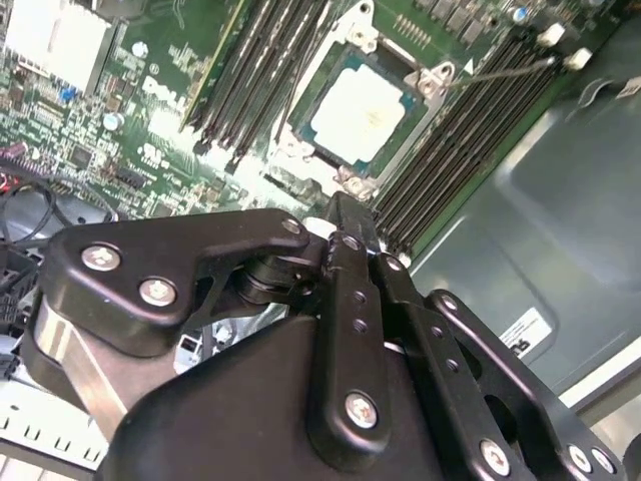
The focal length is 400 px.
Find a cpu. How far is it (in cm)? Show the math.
Position in the image: (359, 115)
Edge pixels: (330, 152), (384, 78)
Size in the image = √((384 - 330)² + (152 - 78)²) = 92 px
Actual size ≈ 5.1 cm
Depth = focal length · actual size / size in the image = 400 · 5.1 / 92 = 22.2 cm
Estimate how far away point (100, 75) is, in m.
0.226
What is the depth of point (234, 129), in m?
0.237
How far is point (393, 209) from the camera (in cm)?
26.2
